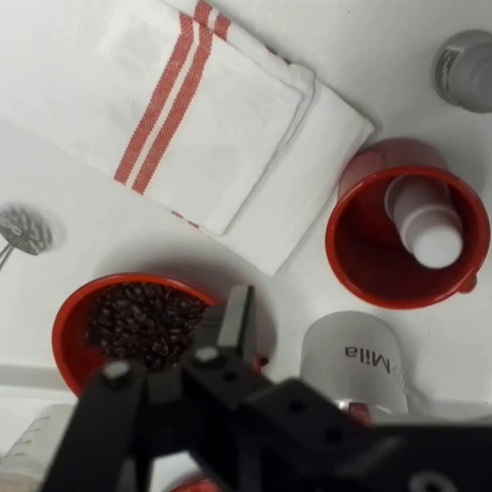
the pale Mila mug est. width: 7.8 cm
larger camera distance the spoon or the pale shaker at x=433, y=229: the spoon
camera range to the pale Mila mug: 36.6 cm
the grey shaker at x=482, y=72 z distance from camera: 25.3 cm
